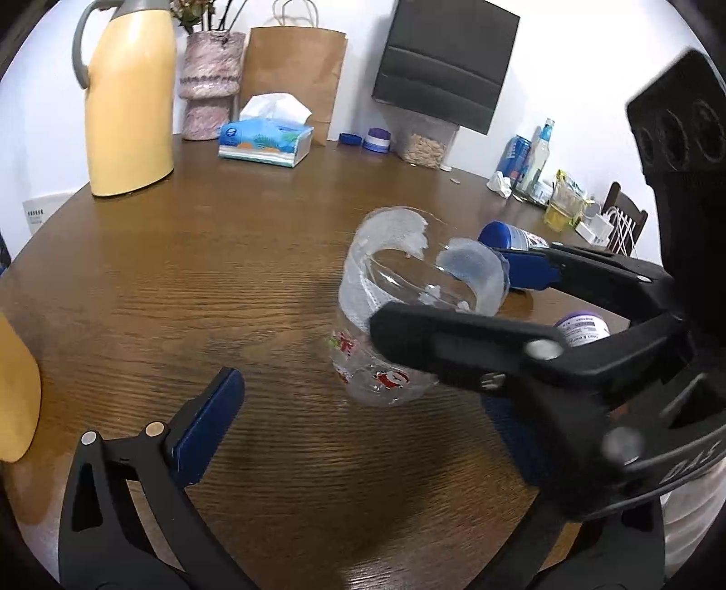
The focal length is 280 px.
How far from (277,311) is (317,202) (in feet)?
0.58

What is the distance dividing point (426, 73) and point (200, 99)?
437mm

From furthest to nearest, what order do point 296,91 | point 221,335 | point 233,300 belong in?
point 296,91 > point 233,300 > point 221,335

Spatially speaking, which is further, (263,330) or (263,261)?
(263,261)

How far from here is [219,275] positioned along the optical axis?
0.20 m

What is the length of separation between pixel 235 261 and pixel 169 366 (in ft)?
0.34

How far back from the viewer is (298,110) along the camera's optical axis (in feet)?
1.23

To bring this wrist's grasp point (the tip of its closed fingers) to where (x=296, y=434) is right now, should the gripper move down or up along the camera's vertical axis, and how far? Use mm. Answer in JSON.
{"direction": "down", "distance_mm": 40}

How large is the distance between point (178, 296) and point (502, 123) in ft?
2.69

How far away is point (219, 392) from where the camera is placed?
8.3 cm

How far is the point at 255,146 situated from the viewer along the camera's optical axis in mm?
359

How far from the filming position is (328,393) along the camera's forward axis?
0.492ft

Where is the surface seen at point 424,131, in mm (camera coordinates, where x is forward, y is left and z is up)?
(541, -141, 349)

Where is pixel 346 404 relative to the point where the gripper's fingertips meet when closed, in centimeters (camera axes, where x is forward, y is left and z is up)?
(1.7, 0.8, -3.0)

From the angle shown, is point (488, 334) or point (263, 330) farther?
point (263, 330)

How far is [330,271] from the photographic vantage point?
0.23 m

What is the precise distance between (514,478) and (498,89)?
63.5 centimetres

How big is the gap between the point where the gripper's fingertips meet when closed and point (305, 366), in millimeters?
45

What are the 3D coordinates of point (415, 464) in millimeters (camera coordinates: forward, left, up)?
(128, -29, -94)

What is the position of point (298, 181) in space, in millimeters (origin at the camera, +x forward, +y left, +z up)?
(355, 85, 145)

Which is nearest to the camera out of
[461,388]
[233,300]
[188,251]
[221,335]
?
[461,388]

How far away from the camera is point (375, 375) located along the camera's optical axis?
0.12 m

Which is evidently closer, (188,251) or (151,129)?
(188,251)

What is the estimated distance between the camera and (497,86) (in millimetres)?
414

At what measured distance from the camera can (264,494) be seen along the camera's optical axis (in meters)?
0.10

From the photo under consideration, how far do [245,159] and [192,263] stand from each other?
259 millimetres

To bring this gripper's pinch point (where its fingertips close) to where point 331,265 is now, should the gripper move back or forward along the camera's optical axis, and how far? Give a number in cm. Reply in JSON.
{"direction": "forward", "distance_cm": 10.5}
